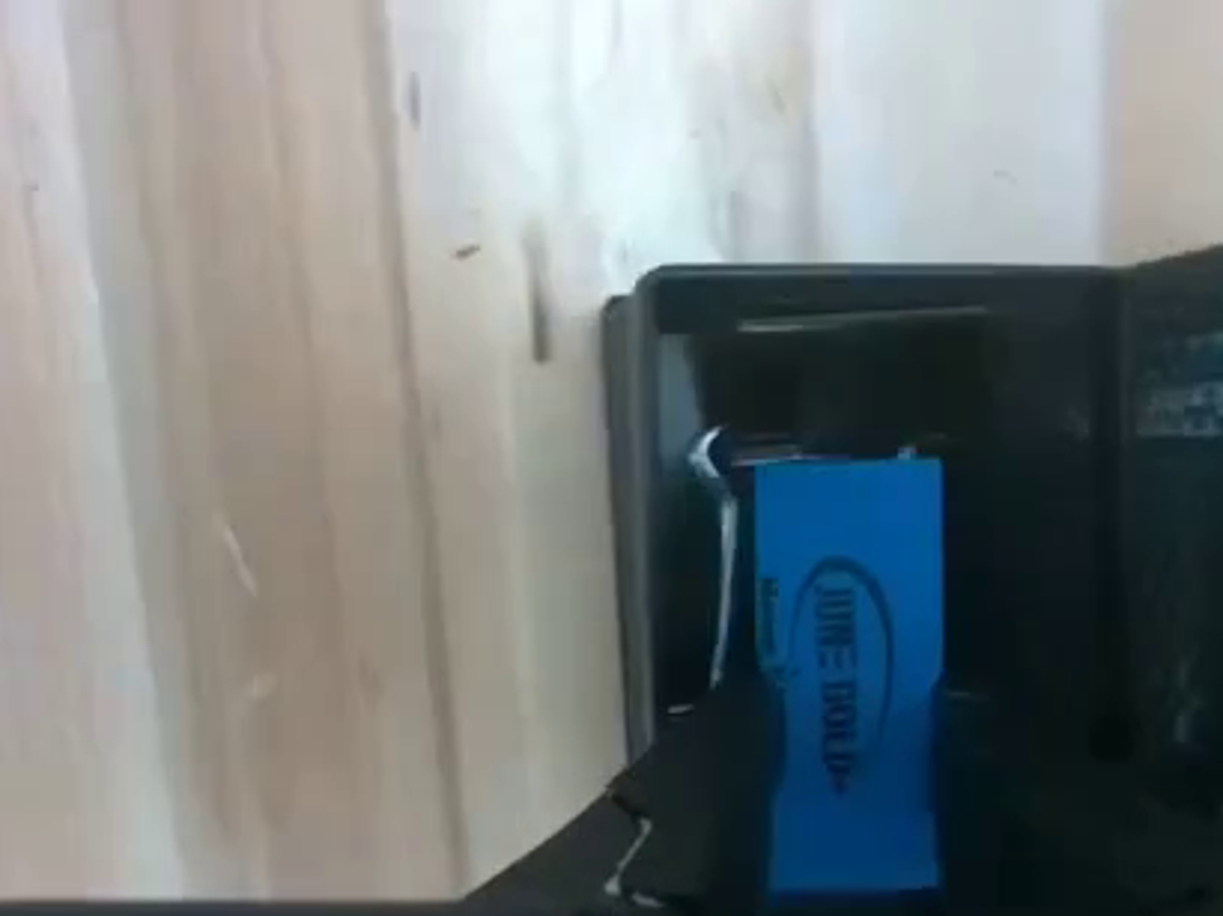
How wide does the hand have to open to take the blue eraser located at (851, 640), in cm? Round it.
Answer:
Close to 2 cm.
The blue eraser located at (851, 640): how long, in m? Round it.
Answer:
close to 0.05 m
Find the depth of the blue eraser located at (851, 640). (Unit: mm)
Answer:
Approximately 103 mm.
